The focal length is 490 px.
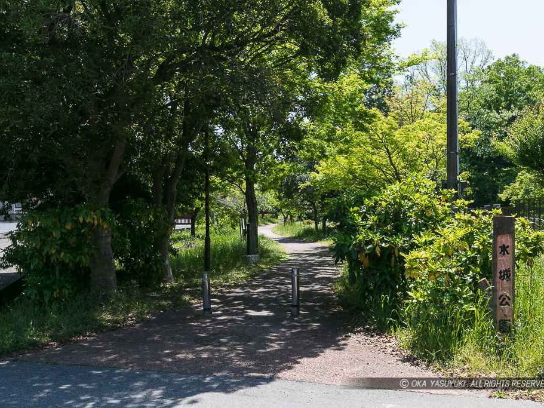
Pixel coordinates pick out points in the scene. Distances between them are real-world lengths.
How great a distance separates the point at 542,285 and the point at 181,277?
33.3 feet

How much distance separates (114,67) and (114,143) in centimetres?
165

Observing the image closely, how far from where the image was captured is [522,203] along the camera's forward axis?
18.5 metres

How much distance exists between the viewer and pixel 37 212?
9275mm

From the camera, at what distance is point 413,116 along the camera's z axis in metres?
25.6

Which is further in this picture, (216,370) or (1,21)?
(1,21)

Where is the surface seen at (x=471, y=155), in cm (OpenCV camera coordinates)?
(1923, -467, 4661)

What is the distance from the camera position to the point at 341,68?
35.6ft

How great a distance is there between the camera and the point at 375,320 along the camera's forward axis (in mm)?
7910

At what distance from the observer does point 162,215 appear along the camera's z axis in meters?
12.5

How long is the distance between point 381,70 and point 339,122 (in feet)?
7.88

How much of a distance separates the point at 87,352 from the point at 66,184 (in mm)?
3930

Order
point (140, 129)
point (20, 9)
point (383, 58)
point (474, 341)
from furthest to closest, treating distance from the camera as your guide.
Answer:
point (383, 58)
point (140, 129)
point (20, 9)
point (474, 341)

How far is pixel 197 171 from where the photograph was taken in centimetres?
1541

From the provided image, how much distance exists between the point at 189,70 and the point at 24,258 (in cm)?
510

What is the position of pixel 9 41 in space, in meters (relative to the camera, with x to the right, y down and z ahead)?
(-4.55, -2.81, 8.48)

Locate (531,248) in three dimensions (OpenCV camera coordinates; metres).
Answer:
(3.76, 0.65, 7.01)

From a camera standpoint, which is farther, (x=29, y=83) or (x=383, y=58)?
(x=383, y=58)

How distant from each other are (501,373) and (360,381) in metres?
1.57

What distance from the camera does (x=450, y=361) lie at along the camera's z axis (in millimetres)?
5818

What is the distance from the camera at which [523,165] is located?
25.0 m

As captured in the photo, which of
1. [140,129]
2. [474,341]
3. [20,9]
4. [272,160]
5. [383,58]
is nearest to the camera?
[474,341]
